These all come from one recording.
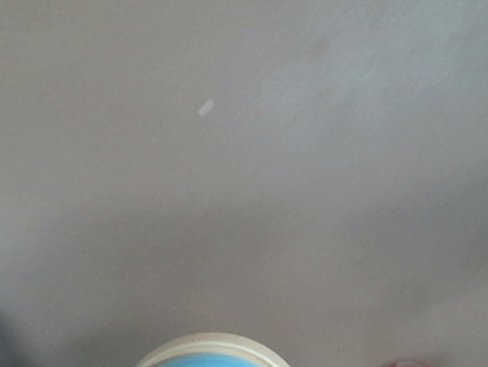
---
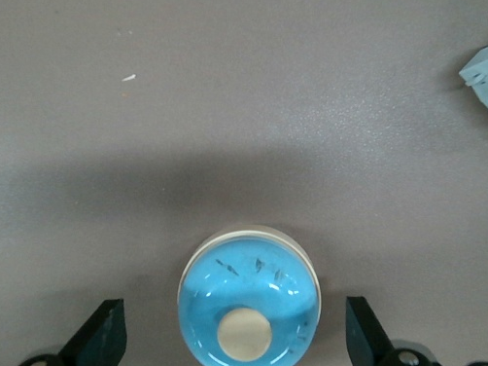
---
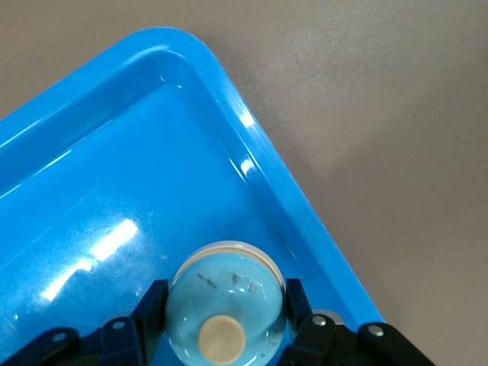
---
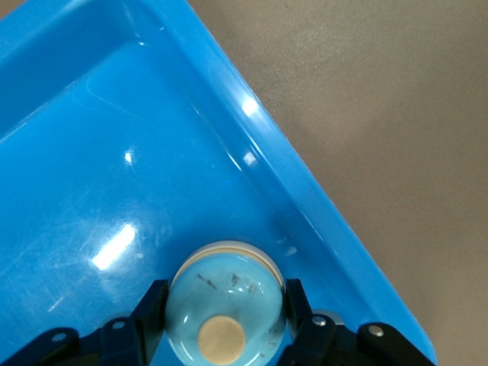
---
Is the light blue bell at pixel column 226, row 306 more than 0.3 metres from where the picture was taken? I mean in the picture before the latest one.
no
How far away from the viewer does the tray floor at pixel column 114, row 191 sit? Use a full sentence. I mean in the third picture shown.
The depth of the tray floor at pixel column 114, row 191 is 0.197 metres.
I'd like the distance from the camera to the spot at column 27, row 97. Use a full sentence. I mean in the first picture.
The z-distance from the camera to the spot at column 27, row 97 is 0.298 metres.
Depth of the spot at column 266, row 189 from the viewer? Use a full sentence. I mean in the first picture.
Looking through the camera, the spot at column 266, row 189 is about 0.301 metres away.
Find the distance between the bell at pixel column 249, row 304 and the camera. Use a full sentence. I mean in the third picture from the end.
The camera's distance to the bell at pixel column 249, row 304 comes out to 0.142 metres.
